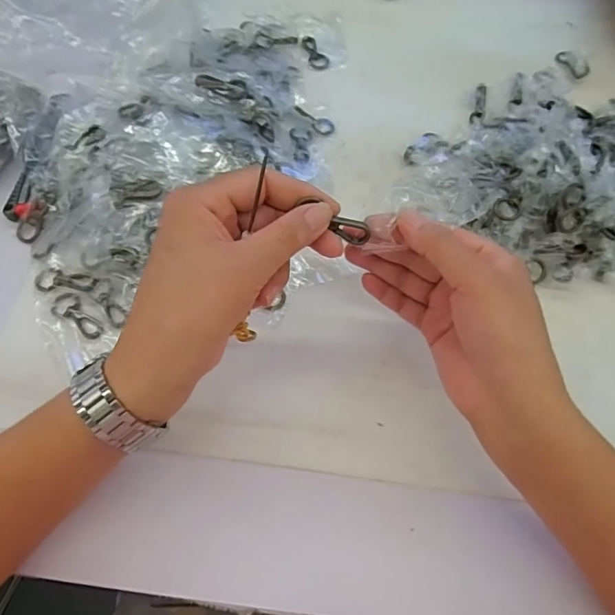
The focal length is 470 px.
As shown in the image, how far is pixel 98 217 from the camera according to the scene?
0.376 meters

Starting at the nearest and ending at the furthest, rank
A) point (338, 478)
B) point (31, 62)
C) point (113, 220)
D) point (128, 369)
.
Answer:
point (128, 369)
point (338, 478)
point (113, 220)
point (31, 62)

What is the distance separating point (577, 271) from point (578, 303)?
0.087 feet

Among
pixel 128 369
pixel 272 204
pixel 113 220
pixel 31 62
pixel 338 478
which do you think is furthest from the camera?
pixel 31 62

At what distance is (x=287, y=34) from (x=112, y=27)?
184 millimetres

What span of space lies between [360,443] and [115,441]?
6.47 inches

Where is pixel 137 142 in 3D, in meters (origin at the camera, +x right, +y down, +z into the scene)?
(-0.143, -0.139, 0.397)

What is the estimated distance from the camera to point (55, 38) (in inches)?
18.69

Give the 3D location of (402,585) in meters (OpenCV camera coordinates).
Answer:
(0.062, 0.181, 0.307)

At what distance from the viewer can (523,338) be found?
25.0cm

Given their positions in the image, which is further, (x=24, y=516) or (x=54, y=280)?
(x=54, y=280)

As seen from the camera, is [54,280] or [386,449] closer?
[386,449]

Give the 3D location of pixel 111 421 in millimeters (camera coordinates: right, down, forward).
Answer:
(-103, 60, 247)

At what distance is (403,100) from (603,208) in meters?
0.233

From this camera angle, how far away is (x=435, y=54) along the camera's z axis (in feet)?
1.730

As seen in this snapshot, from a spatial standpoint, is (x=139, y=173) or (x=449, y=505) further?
(x=139, y=173)

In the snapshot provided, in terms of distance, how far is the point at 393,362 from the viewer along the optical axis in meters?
0.359

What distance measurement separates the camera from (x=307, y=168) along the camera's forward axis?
442 mm

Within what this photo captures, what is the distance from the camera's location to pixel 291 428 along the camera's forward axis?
33.8cm

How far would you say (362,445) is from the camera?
334 mm

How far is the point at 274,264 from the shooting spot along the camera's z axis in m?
0.265

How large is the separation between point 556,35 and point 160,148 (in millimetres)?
465

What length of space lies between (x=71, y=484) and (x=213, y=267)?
147 mm
